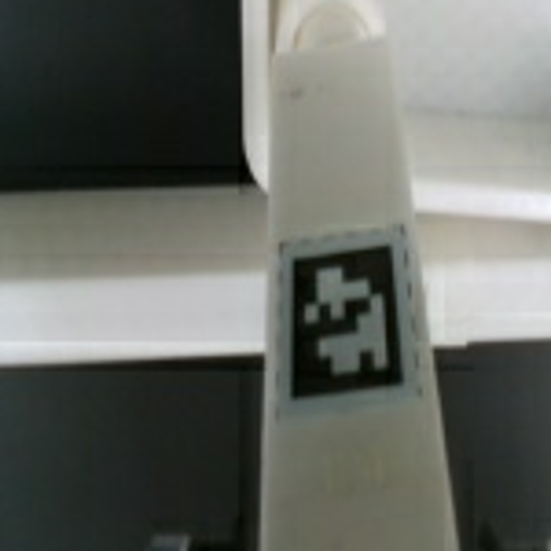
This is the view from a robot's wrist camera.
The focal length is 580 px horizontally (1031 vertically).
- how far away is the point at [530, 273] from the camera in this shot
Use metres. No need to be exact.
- 0.19 metres
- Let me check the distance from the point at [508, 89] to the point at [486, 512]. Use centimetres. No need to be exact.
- 13 centimetres
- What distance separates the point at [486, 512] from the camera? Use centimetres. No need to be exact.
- 27 centimetres
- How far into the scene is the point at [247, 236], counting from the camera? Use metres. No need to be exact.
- 0.20 metres
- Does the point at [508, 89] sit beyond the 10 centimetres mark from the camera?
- Yes
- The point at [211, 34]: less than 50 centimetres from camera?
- Yes
